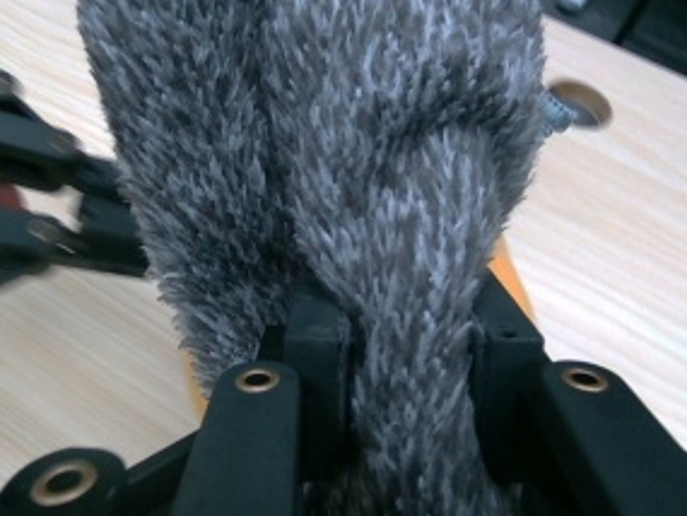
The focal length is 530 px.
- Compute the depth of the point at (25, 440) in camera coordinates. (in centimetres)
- approx. 22 centimetres
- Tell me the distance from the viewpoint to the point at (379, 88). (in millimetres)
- approx. 74 millimetres
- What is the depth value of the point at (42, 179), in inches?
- approx. 6 inches
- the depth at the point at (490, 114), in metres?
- approx. 0.08 metres
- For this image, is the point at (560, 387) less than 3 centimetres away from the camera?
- no
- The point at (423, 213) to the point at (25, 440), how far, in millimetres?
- approx. 223 millimetres
